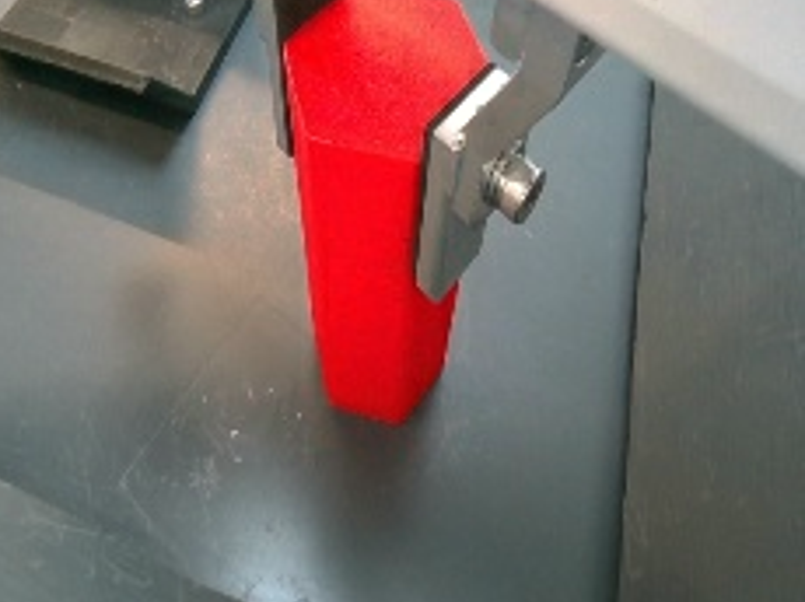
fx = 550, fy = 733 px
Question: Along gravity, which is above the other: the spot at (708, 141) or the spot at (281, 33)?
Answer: spot at (281, 33)

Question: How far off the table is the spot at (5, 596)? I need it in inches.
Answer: 1.3

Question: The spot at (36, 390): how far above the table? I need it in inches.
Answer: 0.0

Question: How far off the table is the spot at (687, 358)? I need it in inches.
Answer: 0.9

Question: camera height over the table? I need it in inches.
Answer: 7.3

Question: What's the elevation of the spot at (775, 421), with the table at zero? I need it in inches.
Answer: 1.6

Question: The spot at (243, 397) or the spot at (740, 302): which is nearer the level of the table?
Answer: spot at (243, 397)

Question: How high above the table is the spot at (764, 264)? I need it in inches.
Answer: 1.6

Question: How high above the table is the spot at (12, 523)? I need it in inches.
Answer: 0.8

